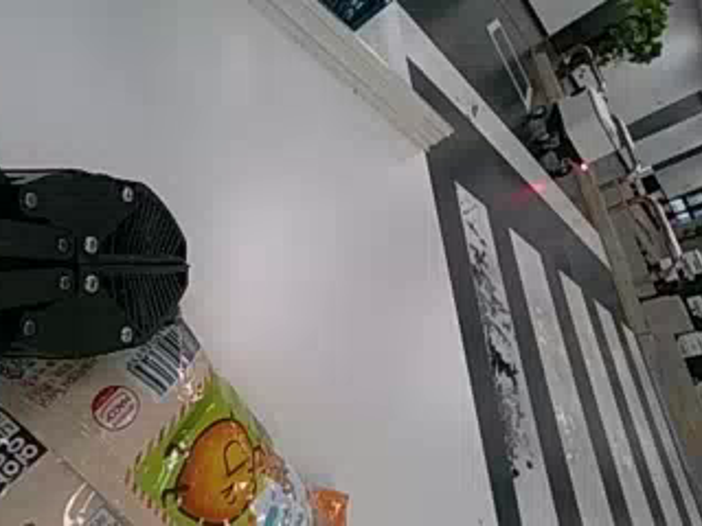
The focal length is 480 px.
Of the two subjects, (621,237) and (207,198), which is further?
(621,237)

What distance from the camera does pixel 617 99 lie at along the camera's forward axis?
1063.4 centimetres

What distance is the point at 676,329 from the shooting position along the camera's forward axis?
18.869 ft

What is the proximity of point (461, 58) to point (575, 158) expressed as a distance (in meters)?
1.734

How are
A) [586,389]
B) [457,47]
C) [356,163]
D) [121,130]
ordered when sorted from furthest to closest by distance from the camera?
[457,47]
[586,389]
[356,163]
[121,130]

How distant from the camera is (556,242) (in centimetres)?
433.9

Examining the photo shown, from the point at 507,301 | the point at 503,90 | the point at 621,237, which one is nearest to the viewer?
the point at 507,301

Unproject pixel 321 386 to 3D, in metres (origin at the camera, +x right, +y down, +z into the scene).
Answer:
(-0.021, 0.086, 0.330)

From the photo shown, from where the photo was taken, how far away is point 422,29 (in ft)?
11.708

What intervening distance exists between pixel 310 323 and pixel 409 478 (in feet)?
0.473

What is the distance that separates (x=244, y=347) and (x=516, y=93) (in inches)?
235.71

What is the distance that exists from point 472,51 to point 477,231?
2559 millimetres

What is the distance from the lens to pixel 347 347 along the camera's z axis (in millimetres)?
366

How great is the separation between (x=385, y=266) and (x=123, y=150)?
251 mm

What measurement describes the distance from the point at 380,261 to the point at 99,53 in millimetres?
277

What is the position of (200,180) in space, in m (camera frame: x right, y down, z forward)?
(-0.101, -0.055, 0.315)

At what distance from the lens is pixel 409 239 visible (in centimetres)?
51.1

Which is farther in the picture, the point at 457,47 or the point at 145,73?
the point at 457,47

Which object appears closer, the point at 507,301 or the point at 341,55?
the point at 341,55

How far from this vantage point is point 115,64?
29.3cm

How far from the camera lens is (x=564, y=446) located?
2.722 meters

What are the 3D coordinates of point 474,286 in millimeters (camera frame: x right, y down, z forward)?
(656, 122, 2559)

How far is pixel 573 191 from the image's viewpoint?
5982 mm
